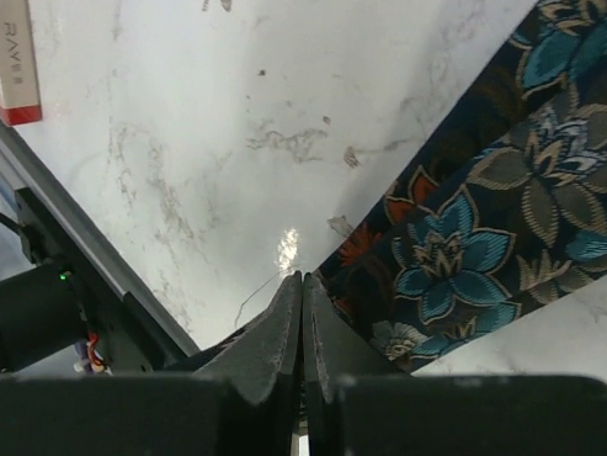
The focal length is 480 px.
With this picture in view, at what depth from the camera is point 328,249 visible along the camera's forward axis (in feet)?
0.561

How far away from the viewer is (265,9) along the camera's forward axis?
0.152 m

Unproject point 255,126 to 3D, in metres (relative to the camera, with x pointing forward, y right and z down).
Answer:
(0.175, -0.017, -0.037)

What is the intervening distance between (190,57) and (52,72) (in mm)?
143

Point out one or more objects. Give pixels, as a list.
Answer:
- tie (533, 195)

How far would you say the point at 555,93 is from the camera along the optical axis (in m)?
0.099

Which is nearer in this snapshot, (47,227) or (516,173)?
(516,173)

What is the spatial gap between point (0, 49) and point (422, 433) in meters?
0.331

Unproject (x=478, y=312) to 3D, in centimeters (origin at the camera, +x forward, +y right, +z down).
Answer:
(12.2, 4.5, 2.1)

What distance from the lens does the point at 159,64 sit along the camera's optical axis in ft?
0.669

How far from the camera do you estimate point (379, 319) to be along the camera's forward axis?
5.74 inches

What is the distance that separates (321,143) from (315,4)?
0.042m

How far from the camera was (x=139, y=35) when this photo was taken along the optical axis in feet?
0.677

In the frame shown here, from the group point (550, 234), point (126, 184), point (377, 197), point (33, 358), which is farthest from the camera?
point (33, 358)

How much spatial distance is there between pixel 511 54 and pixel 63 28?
240mm

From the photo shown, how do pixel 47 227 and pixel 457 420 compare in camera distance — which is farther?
pixel 47 227

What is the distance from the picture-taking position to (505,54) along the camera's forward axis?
0.335ft

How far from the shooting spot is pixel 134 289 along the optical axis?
0.313 m
